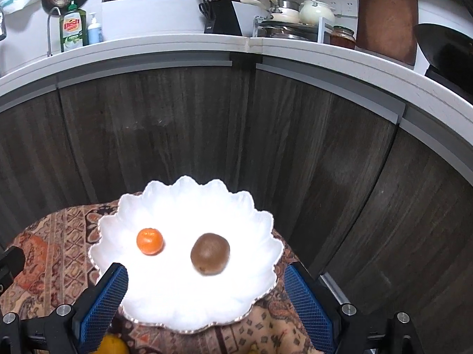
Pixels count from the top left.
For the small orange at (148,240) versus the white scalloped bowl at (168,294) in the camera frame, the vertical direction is up.
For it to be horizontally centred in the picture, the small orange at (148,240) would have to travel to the right.
